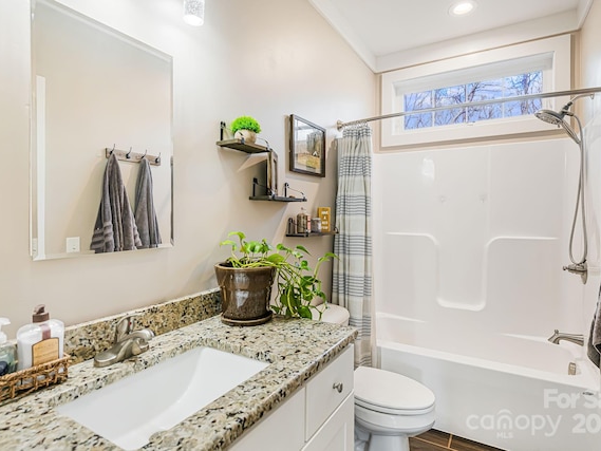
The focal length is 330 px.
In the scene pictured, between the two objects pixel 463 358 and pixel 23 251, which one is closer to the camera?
pixel 23 251

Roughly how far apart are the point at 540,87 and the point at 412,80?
949mm

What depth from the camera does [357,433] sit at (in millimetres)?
1741

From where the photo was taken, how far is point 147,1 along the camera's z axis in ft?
3.72

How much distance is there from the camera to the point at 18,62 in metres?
0.85

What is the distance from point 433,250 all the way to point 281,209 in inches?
58.4

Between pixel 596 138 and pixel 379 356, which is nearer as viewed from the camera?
pixel 596 138

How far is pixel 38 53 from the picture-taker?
888 millimetres

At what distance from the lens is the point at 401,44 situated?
8.73ft

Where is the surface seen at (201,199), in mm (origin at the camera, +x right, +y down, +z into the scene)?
(-384, -103, 1321)

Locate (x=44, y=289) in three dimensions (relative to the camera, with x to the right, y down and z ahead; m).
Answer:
(-0.67, 0.17, 0.91)

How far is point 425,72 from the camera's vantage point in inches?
107

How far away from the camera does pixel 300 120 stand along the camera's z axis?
6.21 feet

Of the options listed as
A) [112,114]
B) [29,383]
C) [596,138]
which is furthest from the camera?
[596,138]

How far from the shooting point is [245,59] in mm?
1532

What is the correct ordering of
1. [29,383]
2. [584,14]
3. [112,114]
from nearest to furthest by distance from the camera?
[29,383]
[112,114]
[584,14]

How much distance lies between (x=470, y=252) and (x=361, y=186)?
42.0 inches

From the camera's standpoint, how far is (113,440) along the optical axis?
82cm

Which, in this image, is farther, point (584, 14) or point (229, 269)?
point (584, 14)

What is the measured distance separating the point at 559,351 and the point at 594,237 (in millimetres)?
926

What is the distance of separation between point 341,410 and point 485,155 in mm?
2198

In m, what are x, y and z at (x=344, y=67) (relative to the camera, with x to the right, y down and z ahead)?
(0.32, -1.15, 2.41)

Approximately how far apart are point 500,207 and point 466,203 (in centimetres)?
23
